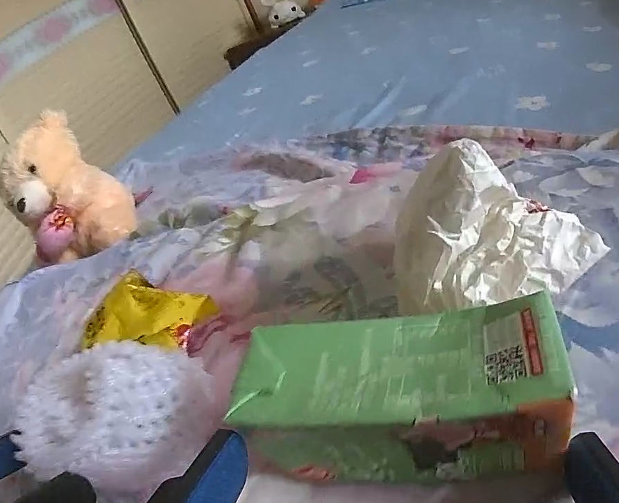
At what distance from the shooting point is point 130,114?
1.64 m

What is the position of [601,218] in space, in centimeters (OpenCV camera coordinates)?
(11.8, -1.8, 14.5)

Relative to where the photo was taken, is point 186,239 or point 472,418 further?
point 186,239

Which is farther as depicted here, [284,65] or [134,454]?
[284,65]

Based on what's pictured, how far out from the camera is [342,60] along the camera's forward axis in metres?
0.80

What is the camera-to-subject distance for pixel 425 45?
27.50 inches

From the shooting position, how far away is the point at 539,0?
0.79m

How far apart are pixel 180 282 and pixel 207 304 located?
43mm

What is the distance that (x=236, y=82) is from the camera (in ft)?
3.31

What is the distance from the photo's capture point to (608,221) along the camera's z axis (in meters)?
0.14

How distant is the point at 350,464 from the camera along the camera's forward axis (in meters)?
0.10

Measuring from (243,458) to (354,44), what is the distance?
944 mm

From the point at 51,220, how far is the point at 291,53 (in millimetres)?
820

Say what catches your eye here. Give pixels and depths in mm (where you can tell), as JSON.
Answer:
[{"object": "teddy bear", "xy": [60, 193], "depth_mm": 409}, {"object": "yellow wrapper", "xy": [143, 316], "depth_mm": 188}, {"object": "white foam net", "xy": [115, 415]}, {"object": "crumpled tissue", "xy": [477, 235], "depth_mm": 117}, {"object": "green carton", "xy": [400, 387], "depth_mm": 88}]

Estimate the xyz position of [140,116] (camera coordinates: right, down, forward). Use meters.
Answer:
(-0.742, -0.586, 1.678)

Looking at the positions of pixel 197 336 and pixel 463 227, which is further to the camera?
pixel 197 336

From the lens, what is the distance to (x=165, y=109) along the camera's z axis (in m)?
1.78

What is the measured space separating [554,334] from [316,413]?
0.06 metres
